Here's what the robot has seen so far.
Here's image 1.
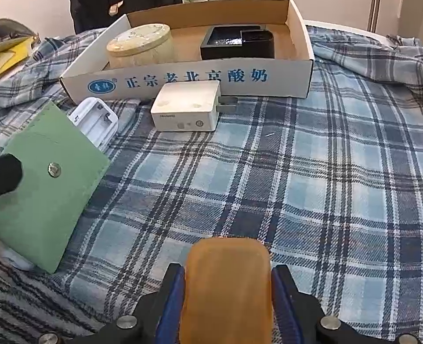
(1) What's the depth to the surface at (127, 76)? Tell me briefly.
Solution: 22.4cm, roughly.
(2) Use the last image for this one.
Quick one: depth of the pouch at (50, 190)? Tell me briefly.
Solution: About 14.9cm.
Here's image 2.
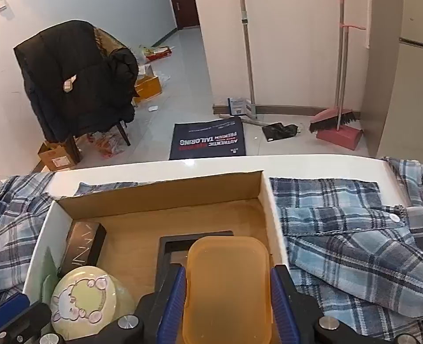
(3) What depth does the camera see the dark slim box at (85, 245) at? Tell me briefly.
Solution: I'd estimate 25.0cm.
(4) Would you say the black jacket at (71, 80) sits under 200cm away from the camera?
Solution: yes
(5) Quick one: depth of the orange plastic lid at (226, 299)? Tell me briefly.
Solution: Close to 10.9cm.
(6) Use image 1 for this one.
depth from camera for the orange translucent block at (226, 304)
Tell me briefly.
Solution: Roughly 10.7cm.
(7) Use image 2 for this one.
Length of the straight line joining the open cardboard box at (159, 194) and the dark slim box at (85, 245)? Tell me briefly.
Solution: 9.6cm or so.
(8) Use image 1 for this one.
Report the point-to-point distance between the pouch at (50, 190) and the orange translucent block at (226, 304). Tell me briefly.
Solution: approx 12.5cm
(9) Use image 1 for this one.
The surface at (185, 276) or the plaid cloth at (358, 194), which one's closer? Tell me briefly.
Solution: That's the surface at (185, 276).
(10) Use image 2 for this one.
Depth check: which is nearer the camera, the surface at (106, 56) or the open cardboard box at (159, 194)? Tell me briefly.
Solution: I'd say the open cardboard box at (159, 194).
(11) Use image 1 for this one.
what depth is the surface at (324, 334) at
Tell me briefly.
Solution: Estimated at 6.3cm.
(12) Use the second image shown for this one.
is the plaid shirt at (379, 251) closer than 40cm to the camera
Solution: yes
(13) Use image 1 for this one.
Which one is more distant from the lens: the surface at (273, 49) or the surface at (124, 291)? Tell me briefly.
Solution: The surface at (273, 49), I'd say.
